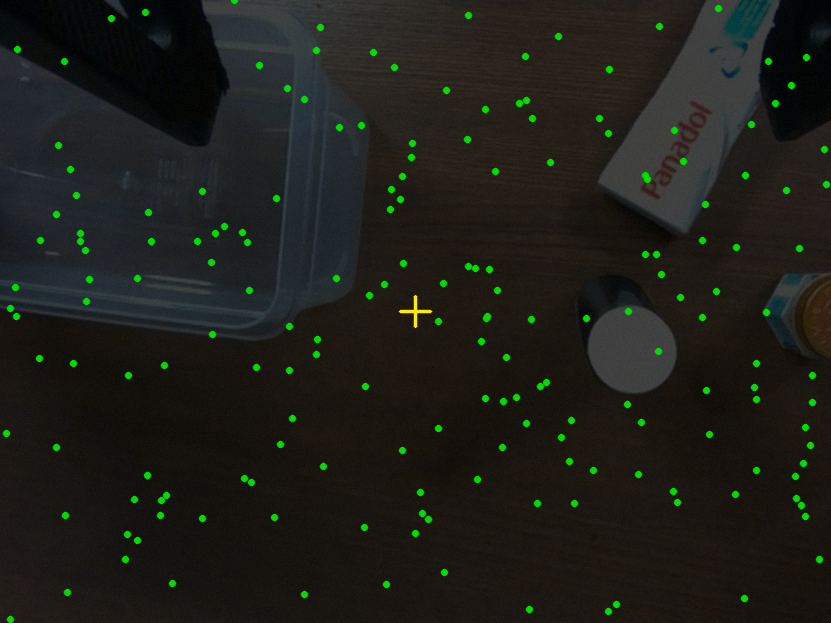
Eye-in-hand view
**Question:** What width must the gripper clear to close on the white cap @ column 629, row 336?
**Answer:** 3.1 cm

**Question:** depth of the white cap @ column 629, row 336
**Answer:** 19.7 cm

